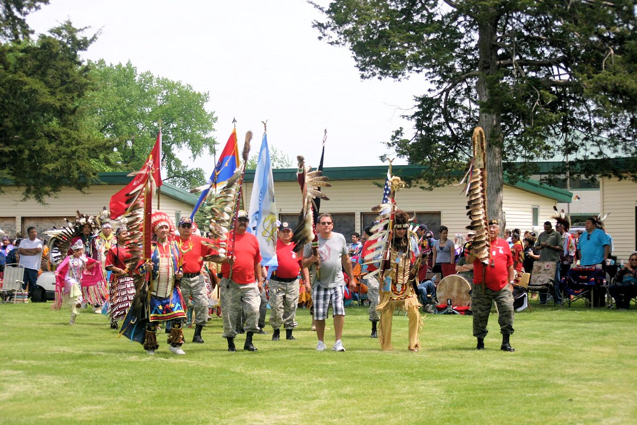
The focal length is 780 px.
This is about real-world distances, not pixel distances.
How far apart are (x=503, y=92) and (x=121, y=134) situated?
2107 inches

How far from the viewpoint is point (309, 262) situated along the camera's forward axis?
1130 cm

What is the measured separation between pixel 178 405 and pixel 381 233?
5.08 meters

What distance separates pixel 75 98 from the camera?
32.6 meters

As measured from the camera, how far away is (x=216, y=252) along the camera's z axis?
11.6 m

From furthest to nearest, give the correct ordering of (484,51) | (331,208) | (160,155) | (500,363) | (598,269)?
(331,208) → (484,51) → (598,269) → (160,155) → (500,363)

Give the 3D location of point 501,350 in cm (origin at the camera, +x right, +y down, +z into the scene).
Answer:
(264, 198, 1126)

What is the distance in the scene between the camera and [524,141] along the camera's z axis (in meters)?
18.7

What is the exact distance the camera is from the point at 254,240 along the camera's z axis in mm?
11891

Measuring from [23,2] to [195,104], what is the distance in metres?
46.7

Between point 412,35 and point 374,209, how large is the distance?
9.65 metres

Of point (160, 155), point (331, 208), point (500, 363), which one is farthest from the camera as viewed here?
point (331, 208)

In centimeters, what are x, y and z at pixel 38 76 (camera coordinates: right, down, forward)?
(-1090, -529, 3052)

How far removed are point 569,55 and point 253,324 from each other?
41.6ft

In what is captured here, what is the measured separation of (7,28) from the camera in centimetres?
3078

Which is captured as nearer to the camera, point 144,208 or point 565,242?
point 144,208

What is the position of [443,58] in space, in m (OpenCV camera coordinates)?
(3.19, -3.93, 19.98)

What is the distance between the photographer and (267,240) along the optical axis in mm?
13828

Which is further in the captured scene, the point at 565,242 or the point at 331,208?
the point at 331,208

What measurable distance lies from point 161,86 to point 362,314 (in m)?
62.2

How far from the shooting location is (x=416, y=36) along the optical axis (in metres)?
20.2

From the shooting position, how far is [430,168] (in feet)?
76.4

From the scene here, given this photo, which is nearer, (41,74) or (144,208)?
(144,208)
